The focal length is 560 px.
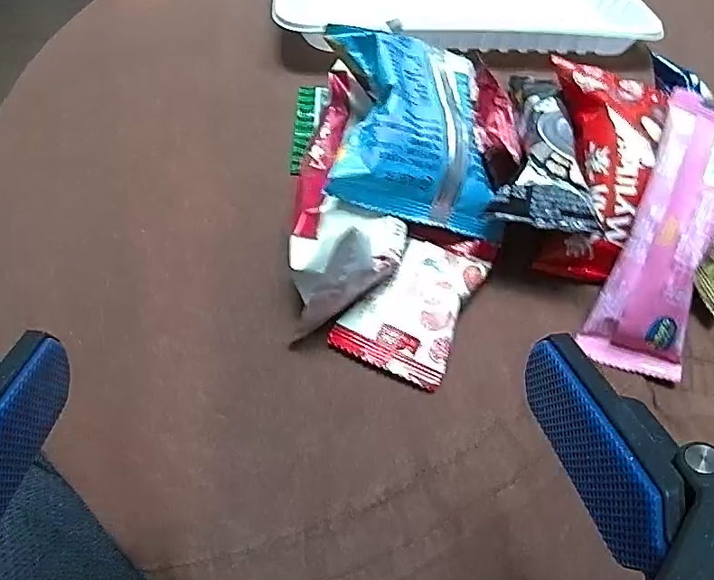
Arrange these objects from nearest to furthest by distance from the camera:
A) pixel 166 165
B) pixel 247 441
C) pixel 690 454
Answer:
1. pixel 690 454
2. pixel 247 441
3. pixel 166 165

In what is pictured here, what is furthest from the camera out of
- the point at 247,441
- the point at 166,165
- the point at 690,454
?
the point at 166,165

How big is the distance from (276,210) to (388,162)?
81 mm

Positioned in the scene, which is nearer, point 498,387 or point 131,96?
point 498,387

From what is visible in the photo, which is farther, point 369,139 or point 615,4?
point 615,4

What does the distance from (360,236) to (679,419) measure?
0.18 m

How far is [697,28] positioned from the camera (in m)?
0.45

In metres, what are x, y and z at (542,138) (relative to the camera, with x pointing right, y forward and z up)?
(0.100, 0.276, 0.076)

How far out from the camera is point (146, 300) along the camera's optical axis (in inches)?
10.70

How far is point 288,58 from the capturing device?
39.8 cm

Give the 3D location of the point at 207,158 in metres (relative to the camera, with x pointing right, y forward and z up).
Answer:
(-0.094, 0.333, 0.081)

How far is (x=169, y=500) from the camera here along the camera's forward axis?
0.714 feet

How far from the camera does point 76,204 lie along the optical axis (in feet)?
1.00

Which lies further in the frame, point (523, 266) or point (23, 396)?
point (523, 266)

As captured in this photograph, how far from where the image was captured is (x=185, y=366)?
0.25 metres

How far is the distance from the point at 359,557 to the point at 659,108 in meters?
0.27

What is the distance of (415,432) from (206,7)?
1.341ft

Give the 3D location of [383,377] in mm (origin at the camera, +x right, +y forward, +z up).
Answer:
(13, 256, -41)

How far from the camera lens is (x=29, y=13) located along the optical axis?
4.863ft

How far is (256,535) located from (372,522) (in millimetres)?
47

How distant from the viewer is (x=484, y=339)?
10.51 inches

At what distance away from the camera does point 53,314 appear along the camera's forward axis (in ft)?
0.86

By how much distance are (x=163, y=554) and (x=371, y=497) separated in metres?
0.09
